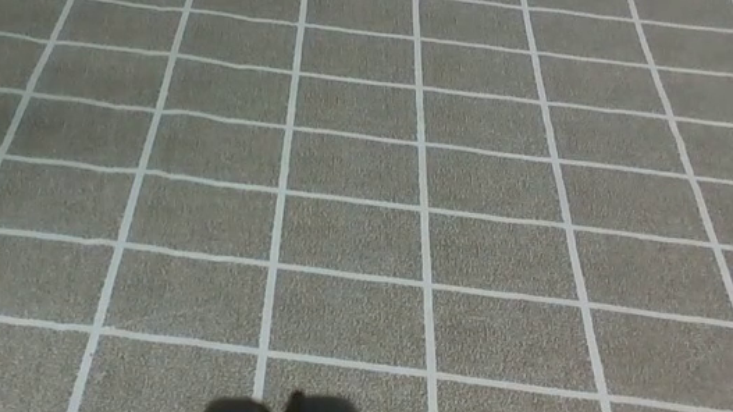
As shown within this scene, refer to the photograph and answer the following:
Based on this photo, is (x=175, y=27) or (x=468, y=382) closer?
(x=468, y=382)

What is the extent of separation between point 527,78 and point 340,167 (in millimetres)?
104

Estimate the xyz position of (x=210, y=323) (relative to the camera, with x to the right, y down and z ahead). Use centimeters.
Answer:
(-4.5, 3.4, 36.7)

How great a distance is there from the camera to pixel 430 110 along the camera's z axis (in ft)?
1.562

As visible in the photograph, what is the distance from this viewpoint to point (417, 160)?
44.8 cm

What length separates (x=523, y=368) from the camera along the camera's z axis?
371 mm

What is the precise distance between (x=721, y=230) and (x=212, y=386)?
19.0 cm

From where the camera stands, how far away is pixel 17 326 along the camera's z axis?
1.165ft

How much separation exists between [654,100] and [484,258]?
0.431 feet

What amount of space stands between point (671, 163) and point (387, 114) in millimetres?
103

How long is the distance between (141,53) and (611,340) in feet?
0.698

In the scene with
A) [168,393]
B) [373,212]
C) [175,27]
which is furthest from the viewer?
[175,27]

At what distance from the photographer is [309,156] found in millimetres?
442

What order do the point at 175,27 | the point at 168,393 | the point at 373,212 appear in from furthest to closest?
the point at 175,27 → the point at 373,212 → the point at 168,393

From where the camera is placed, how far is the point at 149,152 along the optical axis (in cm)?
43.1

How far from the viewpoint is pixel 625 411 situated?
363 millimetres

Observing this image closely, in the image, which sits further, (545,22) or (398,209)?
(545,22)

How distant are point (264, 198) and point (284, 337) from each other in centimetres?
6.6

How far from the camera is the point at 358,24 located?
1.724ft

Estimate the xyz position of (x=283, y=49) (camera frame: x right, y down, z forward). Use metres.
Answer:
(-0.033, -0.063, 0.501)

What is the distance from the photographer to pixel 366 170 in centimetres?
43.9

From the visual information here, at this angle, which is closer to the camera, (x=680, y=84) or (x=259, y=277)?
(x=259, y=277)

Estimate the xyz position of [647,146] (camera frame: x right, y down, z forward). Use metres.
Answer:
(0.102, -0.022, 0.475)
